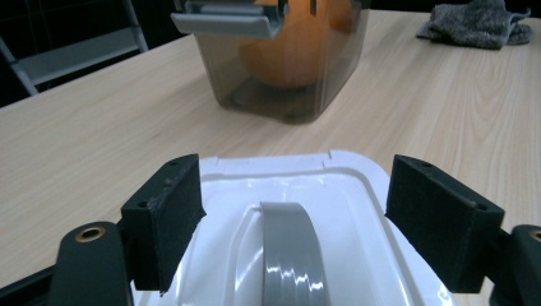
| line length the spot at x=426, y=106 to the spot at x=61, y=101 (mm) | 458 |
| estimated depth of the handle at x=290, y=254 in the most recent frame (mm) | 117 |
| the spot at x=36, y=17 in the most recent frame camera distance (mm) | 1572 |
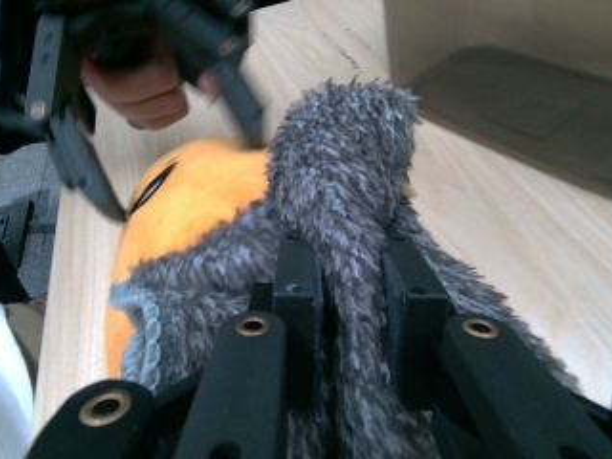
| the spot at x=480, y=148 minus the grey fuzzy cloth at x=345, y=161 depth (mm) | 187 |
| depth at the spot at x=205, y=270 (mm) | 92 |
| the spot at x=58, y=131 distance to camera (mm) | 154 |
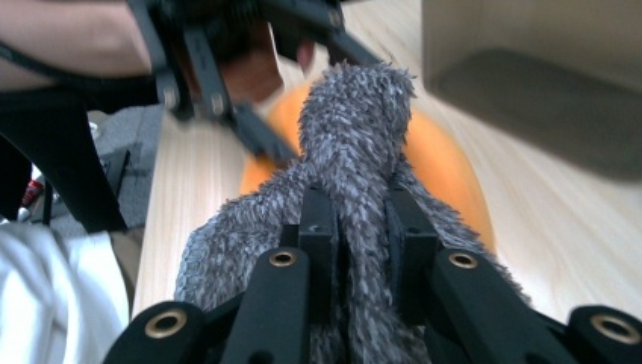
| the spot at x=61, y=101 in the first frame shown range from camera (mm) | 374 |
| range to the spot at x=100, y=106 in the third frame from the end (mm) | 353 |
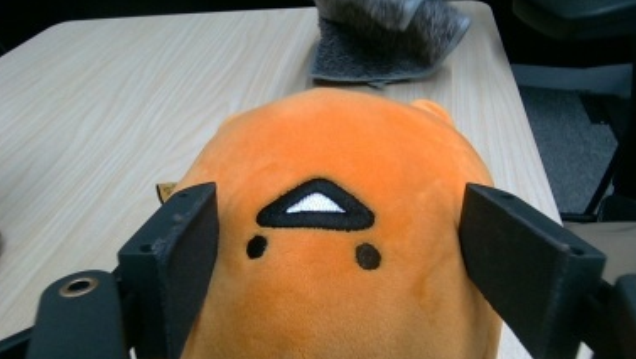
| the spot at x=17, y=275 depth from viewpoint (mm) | 209 |
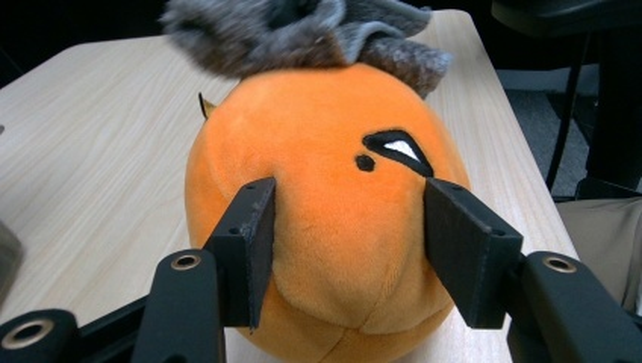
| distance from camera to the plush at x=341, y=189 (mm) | 92 |
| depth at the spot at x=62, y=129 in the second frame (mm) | 154 |
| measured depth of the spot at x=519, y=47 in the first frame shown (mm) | 394 |
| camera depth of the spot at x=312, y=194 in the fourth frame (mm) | 93 |
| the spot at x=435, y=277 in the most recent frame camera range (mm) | 97 |
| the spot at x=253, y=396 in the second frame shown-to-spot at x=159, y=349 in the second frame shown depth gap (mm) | 28 |
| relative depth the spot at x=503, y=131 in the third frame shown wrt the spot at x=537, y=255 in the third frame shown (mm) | 76 |
